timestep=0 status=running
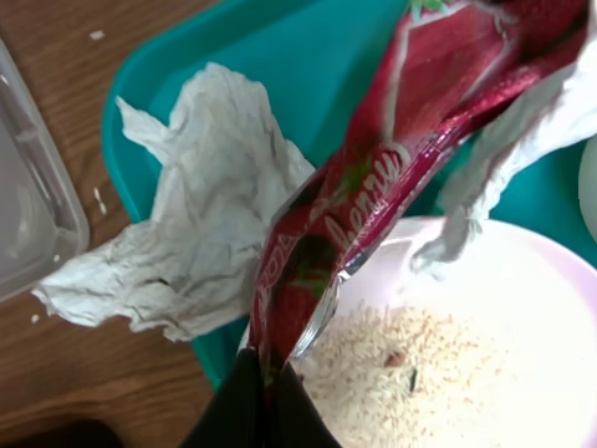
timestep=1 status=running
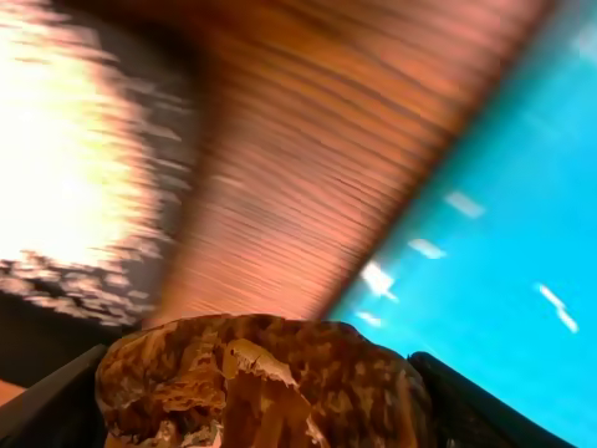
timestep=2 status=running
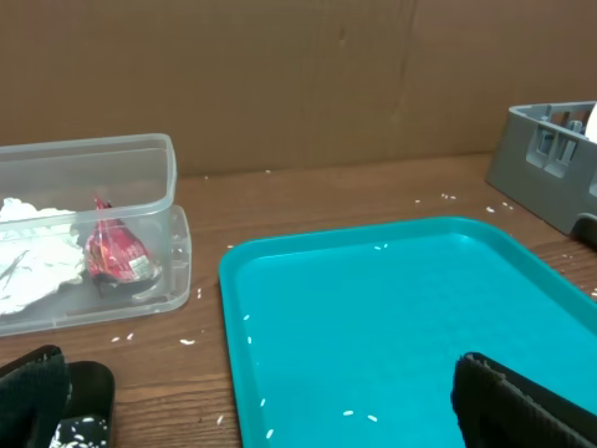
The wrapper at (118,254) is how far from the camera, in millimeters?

318mm.

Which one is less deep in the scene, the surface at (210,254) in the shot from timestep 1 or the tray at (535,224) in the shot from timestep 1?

The tray at (535,224) in the shot from timestep 1.

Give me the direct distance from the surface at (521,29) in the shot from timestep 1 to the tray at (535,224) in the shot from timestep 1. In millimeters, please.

69mm.

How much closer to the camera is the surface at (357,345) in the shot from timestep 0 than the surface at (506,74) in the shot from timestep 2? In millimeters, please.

442mm.

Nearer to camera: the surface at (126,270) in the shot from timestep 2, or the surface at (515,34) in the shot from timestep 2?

The surface at (126,270) in the shot from timestep 2.

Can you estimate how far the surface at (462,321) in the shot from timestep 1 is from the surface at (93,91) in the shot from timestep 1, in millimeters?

178mm.

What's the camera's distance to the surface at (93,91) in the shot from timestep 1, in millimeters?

140mm.

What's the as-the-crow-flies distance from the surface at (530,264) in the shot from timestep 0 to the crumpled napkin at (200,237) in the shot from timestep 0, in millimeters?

148mm.

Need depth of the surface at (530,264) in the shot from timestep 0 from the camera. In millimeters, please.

187mm.

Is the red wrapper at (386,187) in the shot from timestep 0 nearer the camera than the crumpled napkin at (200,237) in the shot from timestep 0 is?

Yes.

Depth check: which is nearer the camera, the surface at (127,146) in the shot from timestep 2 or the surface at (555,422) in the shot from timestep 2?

The surface at (555,422) in the shot from timestep 2.

